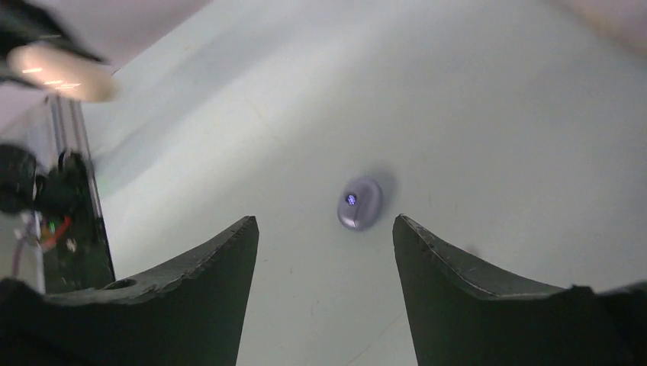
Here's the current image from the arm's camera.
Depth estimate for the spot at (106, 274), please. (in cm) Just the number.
47.6
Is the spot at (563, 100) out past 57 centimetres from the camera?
No.
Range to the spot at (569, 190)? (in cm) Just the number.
33.9
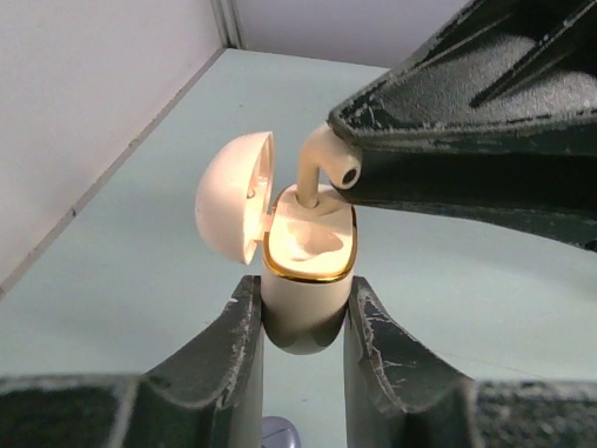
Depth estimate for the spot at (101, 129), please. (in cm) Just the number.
68.1
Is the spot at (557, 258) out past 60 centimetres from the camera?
No.
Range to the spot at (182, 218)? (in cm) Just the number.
60.8
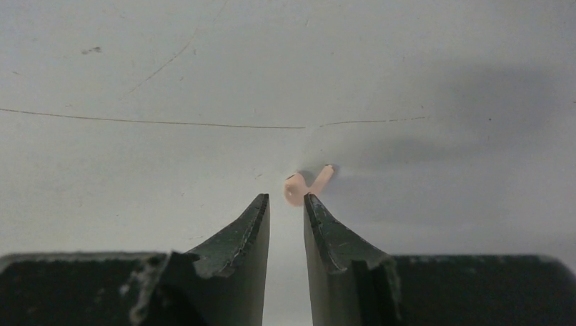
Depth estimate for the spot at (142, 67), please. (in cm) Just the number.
13.4
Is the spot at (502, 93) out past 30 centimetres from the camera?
No.
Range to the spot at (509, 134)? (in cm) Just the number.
19.6
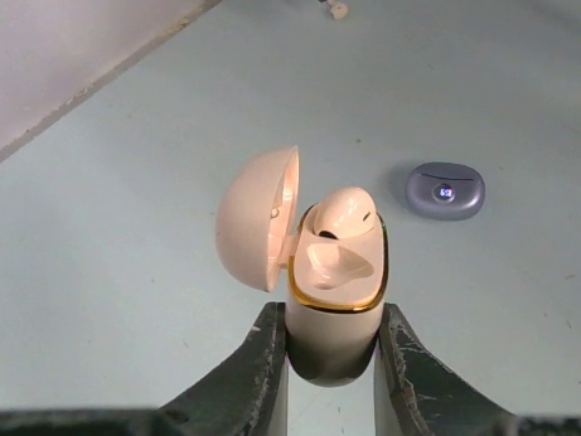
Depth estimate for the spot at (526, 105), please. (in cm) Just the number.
46.8
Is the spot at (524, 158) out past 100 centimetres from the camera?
No.
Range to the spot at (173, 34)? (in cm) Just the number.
61.8
